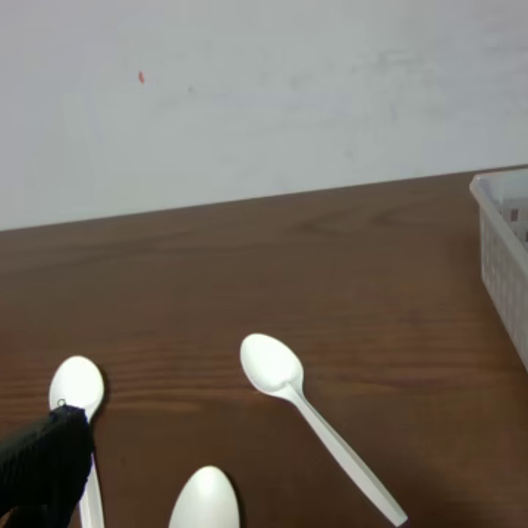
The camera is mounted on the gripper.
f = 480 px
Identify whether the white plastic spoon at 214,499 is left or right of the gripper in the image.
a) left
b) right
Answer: a
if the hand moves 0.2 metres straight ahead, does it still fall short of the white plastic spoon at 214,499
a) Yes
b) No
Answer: b
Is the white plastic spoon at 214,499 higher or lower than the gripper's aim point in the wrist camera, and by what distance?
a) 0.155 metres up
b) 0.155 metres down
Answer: b
